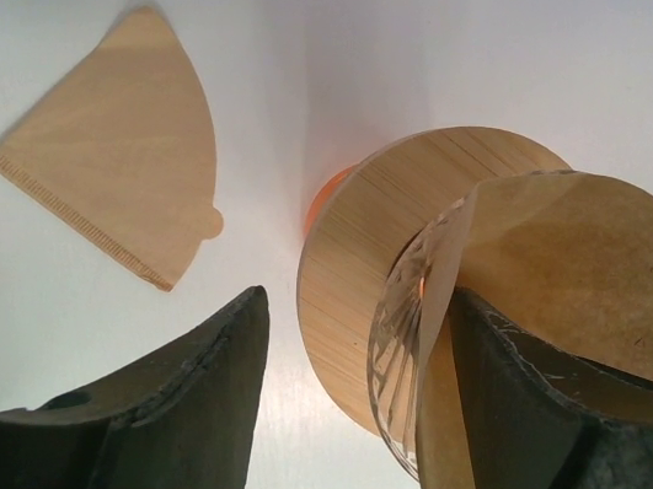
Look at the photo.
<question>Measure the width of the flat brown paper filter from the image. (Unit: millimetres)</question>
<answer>around 114 mm</answer>
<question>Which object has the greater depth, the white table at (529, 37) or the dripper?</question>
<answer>the white table</answer>
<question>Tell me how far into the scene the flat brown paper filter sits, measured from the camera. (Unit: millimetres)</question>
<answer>around 287 mm</answer>
